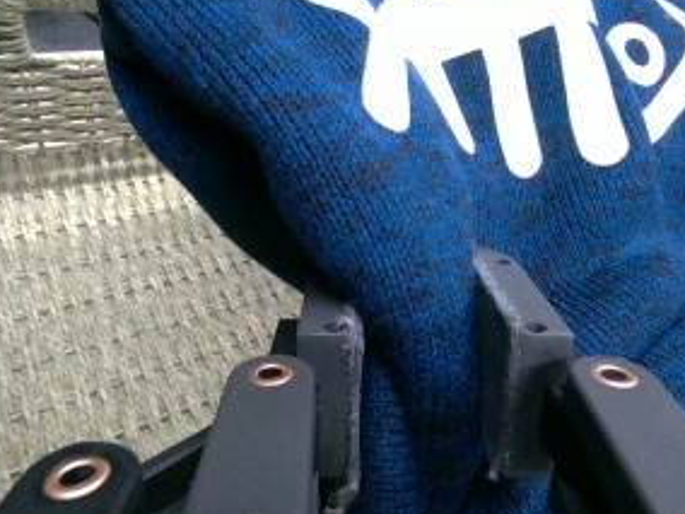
Prompt: Need to know if the surface at <391, 37> is further from the camera than the woven basket wall @ <34, 283>.
Response: nope

Prompt: What's the depth to the blue garment @ <527, 174>? [mm]
Response: 117 millimetres from the camera.

Prompt: Work out which of the surface at <252, 213> and the surface at <13, 237> is closer to the camera.
Response: The surface at <252, 213> is closest.

Prompt: What depth would a depth sensor at the camera report for the surface at <73, 343>? [mm]
Response: Roughly 271 millimetres.

Prompt: For this image, determine the depth of the surface at <85, 10>. [mm]
Response: 275 millimetres or so.

Prompt: distance camera the surface at <148, 32>
[mm]
Response: That's 80 millimetres.

Prompt: Can you tell how far the surface at <563, 242> is from the camera? [mm]
Response: Approximately 119 millimetres.

Prompt: Determine the distance from the surface at <252, 213> to the blue garment @ <527, 174>. [mm]
Response: Approximately 62 millimetres.

